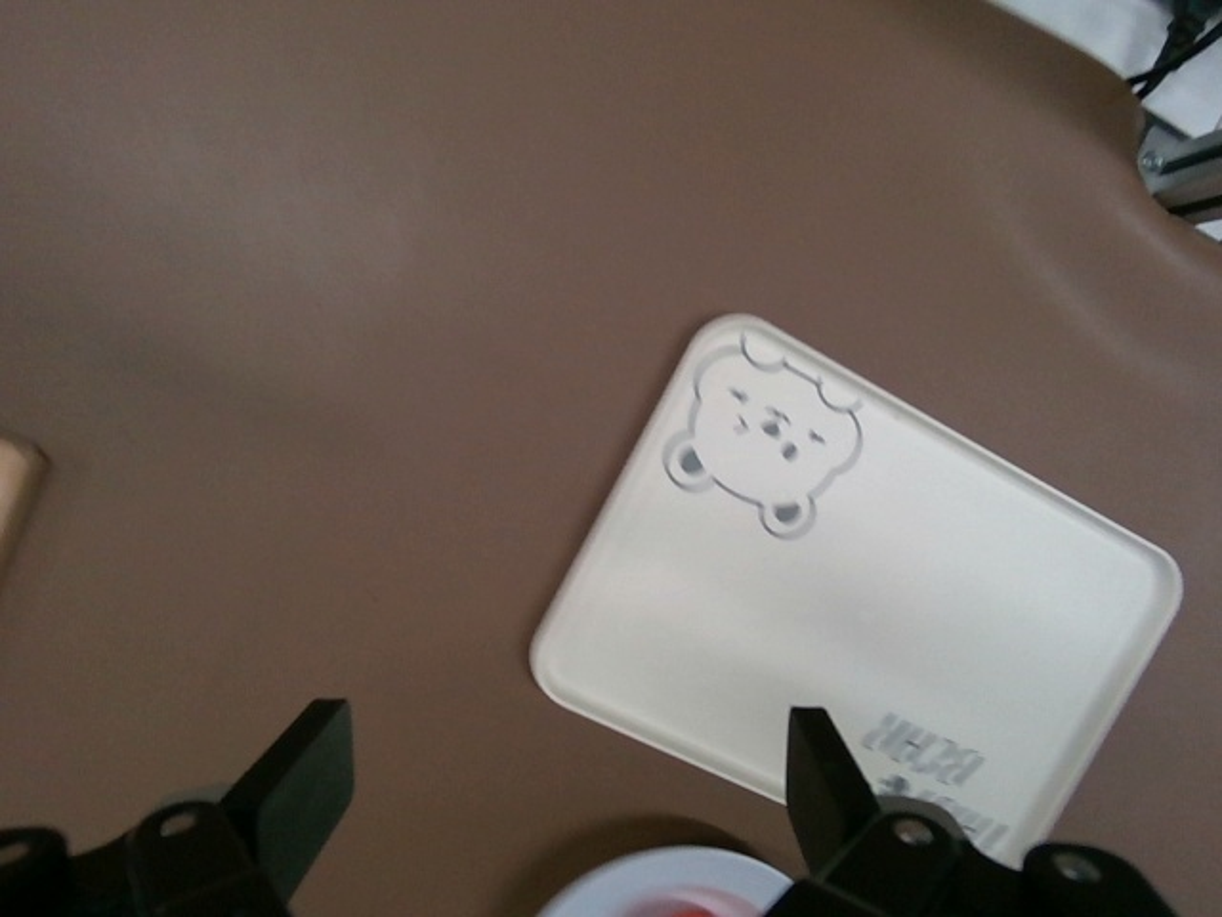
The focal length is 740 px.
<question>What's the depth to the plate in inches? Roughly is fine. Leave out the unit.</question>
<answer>18</answer>
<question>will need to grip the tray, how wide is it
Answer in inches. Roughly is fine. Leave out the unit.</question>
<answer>11</answer>
